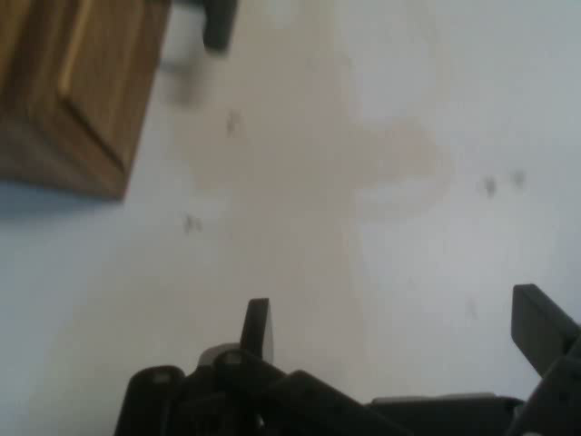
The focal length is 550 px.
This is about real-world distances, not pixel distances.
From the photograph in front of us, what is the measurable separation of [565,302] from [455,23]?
0.208 metres

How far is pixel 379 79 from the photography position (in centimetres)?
38.7

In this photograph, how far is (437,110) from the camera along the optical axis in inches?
15.07

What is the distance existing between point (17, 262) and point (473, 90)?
0.324 metres

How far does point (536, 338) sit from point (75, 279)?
278 millimetres

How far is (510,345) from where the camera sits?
0.347 meters

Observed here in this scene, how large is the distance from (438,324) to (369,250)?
63 millimetres

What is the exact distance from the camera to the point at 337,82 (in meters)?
0.385

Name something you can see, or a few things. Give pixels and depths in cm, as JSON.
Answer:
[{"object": "handle", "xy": [215, 24], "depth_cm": 32.6}]

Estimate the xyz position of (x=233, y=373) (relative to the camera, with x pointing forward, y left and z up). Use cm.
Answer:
(12.0, 1.2, -3.4)

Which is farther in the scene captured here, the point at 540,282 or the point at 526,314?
the point at 540,282

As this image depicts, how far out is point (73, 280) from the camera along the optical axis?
0.346m

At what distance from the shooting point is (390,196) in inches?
14.44

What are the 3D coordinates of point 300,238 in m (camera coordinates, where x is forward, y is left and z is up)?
(0.357, -0.006, -0.014)

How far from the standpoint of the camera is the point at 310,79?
0.385m

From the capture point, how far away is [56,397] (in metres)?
0.329

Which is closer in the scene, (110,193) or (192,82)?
(110,193)
